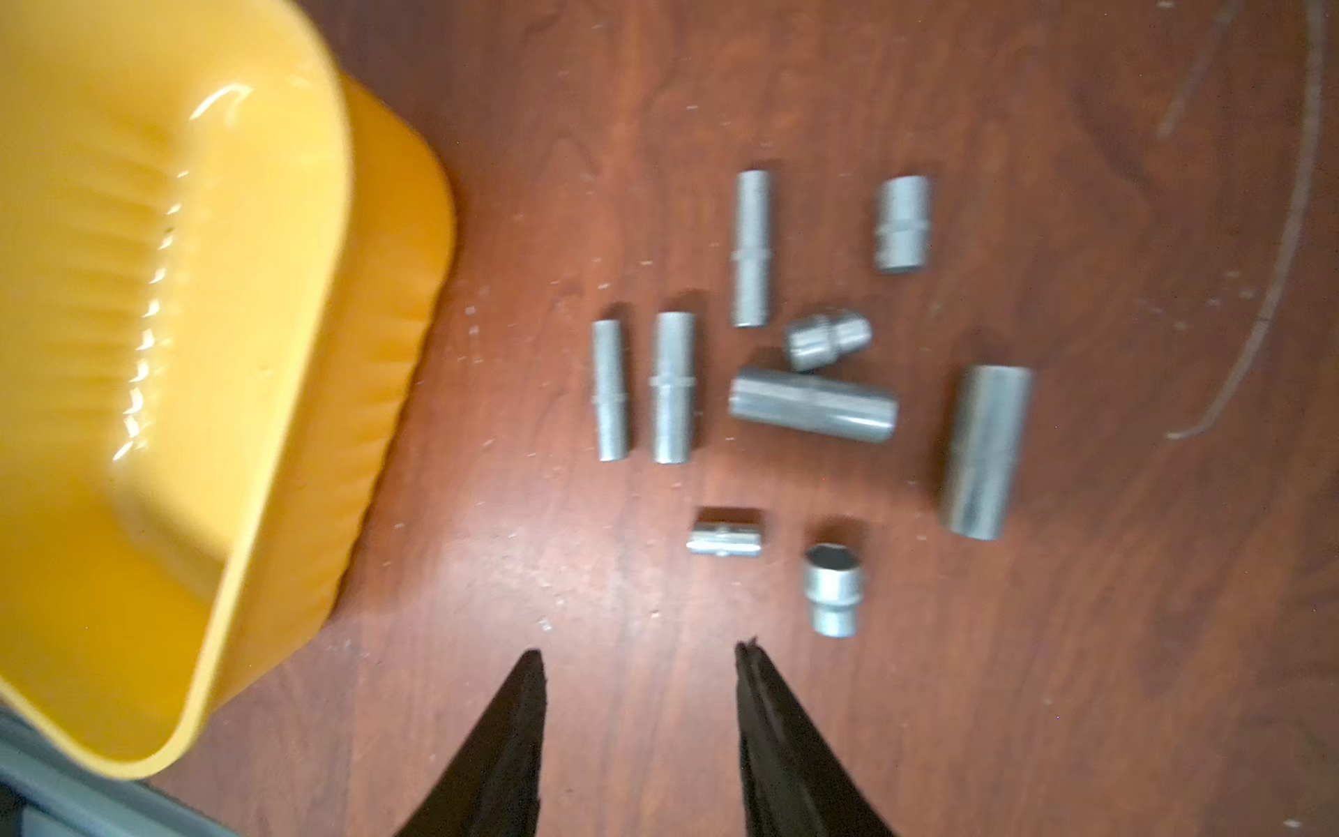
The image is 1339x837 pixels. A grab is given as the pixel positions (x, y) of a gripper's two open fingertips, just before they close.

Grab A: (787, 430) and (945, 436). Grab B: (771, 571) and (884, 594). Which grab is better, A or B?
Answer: B

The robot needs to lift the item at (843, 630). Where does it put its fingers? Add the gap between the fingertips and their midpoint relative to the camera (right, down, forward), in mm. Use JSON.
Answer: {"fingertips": [[770, 580], [890, 583]], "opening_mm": 38, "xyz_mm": [59, 52, 155]}

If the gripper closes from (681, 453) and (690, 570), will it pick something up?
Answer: No

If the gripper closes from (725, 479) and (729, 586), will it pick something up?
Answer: Yes

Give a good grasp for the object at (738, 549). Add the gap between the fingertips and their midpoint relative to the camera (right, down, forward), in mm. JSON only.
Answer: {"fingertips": [[725, 485], [727, 580]], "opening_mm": 31, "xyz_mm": [26, 39, 164]}

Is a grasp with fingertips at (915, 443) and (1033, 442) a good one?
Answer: Yes

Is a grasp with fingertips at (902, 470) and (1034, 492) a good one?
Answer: Yes

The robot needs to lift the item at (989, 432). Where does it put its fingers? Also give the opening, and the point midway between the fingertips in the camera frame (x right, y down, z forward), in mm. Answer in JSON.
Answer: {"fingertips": [[918, 452], [1026, 464]], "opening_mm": 30, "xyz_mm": [98, 13, 143]}

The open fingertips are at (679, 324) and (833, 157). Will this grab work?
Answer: No

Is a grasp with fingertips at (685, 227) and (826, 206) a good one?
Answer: Yes

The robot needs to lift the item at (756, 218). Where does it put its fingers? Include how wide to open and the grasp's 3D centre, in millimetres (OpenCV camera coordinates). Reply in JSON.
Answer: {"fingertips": [[702, 256], [808, 250]], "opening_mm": 34, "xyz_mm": [34, -49, 154]}

